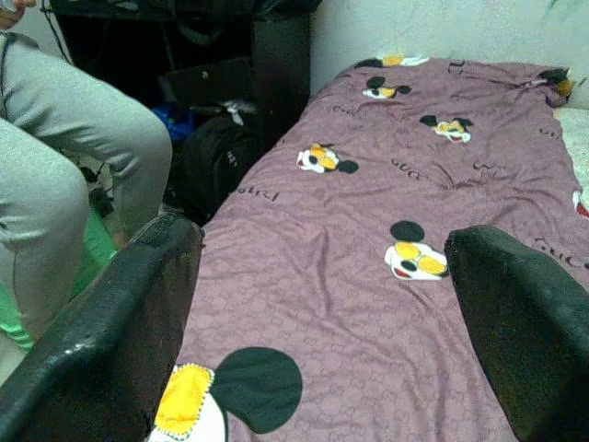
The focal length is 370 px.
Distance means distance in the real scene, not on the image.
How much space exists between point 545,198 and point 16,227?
2.901 ft

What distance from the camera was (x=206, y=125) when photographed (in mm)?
1052

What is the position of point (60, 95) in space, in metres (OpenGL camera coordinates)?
(-0.445, 0.234, -0.720)

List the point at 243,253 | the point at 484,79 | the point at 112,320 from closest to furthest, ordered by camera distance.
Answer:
the point at 112,320, the point at 243,253, the point at 484,79

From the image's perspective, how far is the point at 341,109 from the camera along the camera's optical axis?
0.994 m

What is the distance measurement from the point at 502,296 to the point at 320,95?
1096 millimetres

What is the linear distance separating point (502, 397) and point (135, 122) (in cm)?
77.8

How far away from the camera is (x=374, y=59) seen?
1.183 m

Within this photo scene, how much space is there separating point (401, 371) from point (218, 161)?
2.548 feet

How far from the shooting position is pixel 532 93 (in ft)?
3.290

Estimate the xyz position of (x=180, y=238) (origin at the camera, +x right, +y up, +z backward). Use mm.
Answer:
(-24, -4, -81)

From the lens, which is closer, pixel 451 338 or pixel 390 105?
pixel 451 338

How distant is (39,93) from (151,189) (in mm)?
270

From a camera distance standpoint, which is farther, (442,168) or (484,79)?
(484,79)

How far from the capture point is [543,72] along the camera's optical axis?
101.6 cm

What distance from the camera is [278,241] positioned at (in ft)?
2.010

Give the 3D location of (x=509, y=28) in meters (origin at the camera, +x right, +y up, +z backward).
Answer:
(0.588, 0.516, -1.023)

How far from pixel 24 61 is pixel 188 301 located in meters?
0.866

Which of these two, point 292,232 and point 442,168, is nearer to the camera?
point 292,232

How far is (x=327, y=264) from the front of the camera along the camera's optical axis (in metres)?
0.566

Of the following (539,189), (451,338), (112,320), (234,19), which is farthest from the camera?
(234,19)

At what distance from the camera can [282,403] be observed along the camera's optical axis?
39.5 cm

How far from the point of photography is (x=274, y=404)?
394 mm
